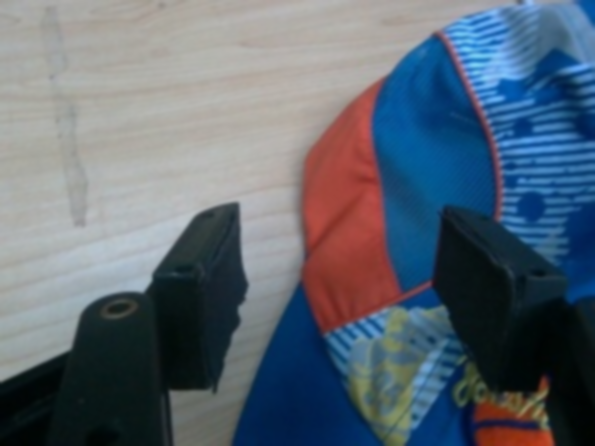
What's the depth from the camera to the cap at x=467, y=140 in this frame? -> 15.9 centimetres.
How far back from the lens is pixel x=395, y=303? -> 13.8 centimetres.
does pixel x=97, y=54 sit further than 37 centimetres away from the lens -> No.
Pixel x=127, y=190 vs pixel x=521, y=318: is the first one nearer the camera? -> No.
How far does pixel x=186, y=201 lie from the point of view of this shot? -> 18.6 centimetres.
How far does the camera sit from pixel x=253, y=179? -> 19.4 centimetres.
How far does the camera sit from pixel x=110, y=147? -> 19.5 centimetres.
